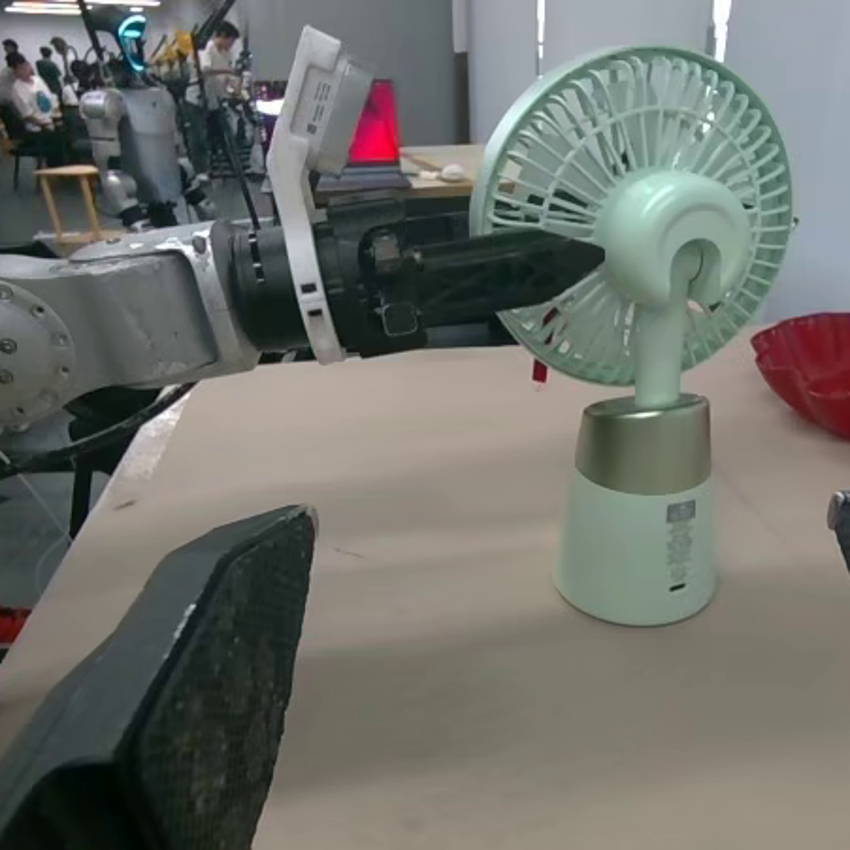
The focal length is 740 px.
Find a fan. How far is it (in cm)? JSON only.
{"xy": [641, 151], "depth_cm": 28.3}
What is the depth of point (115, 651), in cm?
6.4
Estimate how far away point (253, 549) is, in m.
0.080
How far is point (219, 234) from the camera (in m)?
0.269
